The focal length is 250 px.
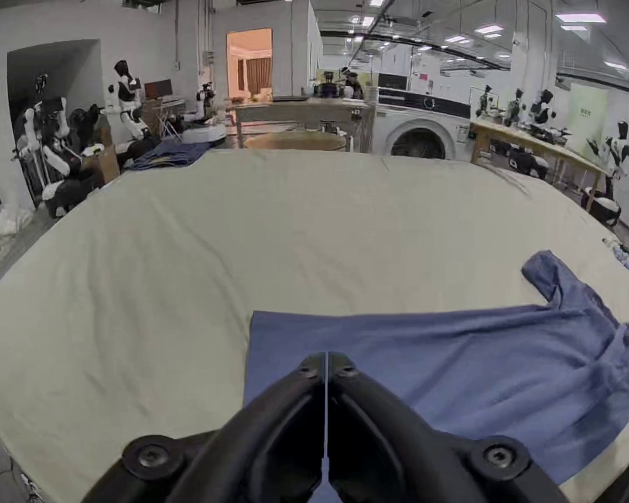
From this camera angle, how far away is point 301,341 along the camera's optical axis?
10.48 inches

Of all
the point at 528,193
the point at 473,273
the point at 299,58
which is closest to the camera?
the point at 473,273

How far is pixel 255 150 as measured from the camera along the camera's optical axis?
920 mm

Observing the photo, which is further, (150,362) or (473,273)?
(473,273)

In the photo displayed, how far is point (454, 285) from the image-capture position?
13.28 inches

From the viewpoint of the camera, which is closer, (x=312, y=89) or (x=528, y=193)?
(x=528, y=193)

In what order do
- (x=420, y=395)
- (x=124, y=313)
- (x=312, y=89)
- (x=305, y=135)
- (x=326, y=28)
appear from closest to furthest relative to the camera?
1. (x=420, y=395)
2. (x=124, y=313)
3. (x=305, y=135)
4. (x=312, y=89)
5. (x=326, y=28)

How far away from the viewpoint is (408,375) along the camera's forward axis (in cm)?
23.2

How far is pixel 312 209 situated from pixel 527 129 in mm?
5325

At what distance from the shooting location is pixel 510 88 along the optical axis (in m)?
4.095

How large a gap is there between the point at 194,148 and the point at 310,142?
3.148 ft

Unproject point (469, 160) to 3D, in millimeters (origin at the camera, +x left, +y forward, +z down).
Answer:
(-996, 1329, -586)

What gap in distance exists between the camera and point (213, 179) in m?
0.650

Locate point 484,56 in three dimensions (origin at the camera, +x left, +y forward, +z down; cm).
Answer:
(-522.6, 482.3, -600.9)

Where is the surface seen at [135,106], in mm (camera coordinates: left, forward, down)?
(2487, 2458, -1976)

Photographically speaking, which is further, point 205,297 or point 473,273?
point 473,273

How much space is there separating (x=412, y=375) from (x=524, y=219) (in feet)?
1.981

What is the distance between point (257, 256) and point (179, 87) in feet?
20.291

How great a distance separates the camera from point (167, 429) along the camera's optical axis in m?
0.172

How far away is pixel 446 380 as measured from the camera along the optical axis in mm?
221

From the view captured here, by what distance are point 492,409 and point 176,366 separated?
13.56 inches

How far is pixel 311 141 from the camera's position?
1649mm

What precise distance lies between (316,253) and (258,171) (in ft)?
1.391
